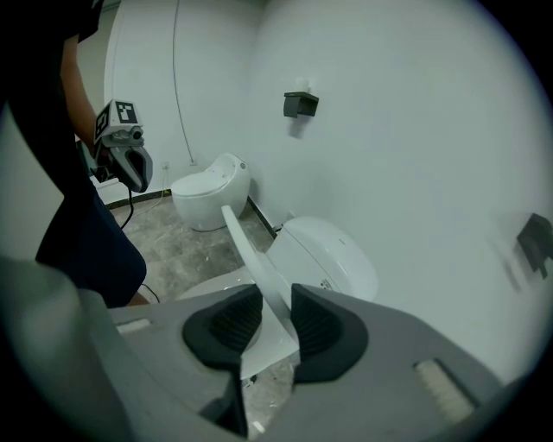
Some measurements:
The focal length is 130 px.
Camera distance of pixel (174,167)? In inches, please. A rough figure will do. Just the number.
51
How much more distant than pixel (306,161) is pixel (276,171)? In inches, please. A rough figure will do. Just the number.
11
What distance separates pixel (306,179) from the camera? In inches, please. A rough figure will do. Just the number.
30
In terms of distance from the camera, does pixel (191,197) exceed pixel (292,236)?
Yes.
What's the range from the camera to pixel (171,267)? In inches, please. A rough figure will do. Just the number.
32
Any idea how far pixel (292,236) is from pixel (276,171)? In inches, please. A rough figure will do. Just the number.
28
What's the distance between pixel (306,161) and pixel (174,167)? In inches, please. A rough figure will do. Just the number.
62
